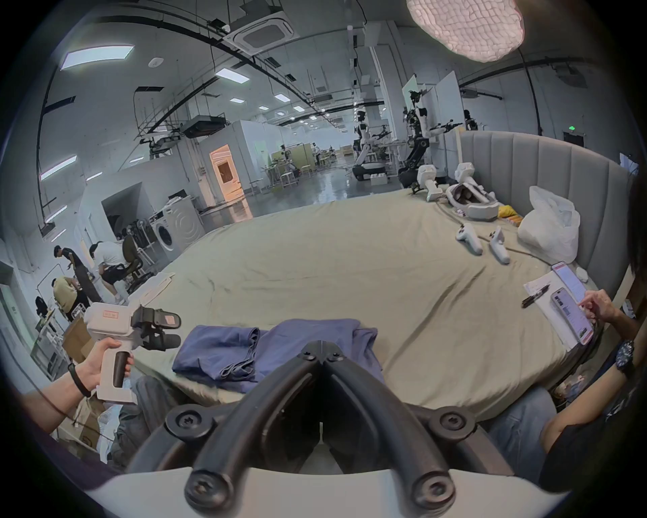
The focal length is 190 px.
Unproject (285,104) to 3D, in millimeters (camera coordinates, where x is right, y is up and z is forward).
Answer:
(-1480, 6000, 5760)

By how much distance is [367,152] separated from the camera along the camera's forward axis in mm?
3600

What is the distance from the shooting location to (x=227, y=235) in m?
1.120

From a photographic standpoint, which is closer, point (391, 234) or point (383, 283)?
point (383, 283)

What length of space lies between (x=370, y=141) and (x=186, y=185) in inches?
279.08

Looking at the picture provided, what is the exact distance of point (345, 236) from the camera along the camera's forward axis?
0.708 m

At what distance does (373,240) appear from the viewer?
0.633 m

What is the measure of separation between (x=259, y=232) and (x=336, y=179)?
4.357 m

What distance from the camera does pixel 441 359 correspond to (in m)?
0.250

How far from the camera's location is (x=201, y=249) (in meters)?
1.052

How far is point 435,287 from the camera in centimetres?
38.8

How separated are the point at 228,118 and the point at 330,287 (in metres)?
8.474

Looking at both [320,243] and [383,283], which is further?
[320,243]

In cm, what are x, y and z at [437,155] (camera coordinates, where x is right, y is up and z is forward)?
(229.5, 207.6, 304.0)

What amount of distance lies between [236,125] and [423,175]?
7.483 metres

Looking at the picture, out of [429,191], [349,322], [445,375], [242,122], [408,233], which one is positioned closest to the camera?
[445,375]

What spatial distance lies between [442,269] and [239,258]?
2.416 ft

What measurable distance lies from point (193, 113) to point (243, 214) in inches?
215.54

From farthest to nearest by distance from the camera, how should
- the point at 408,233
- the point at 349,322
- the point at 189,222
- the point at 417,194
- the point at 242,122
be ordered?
the point at 242,122 → the point at 189,222 → the point at 417,194 → the point at 408,233 → the point at 349,322

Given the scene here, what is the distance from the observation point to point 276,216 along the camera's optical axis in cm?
120.7

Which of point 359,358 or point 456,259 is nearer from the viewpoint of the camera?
point 359,358

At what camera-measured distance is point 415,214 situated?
742mm

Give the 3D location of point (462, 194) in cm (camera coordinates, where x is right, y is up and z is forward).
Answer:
(66.3, 31.2, 72.5)
